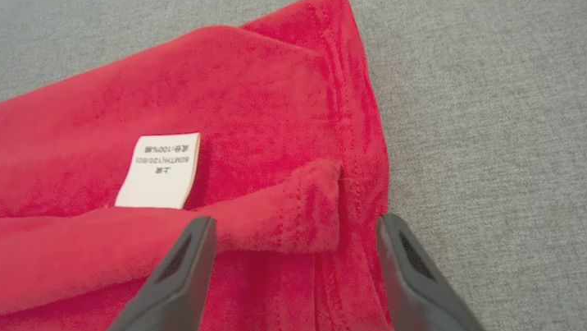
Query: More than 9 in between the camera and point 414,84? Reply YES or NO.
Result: NO
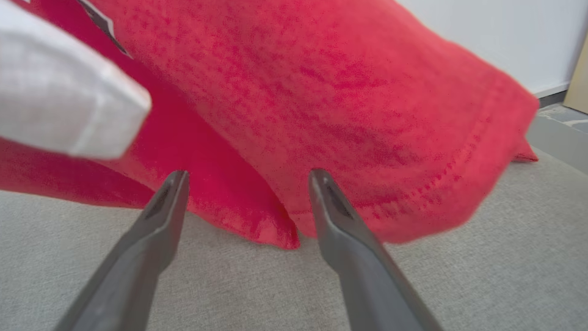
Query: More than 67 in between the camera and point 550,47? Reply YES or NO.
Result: NO
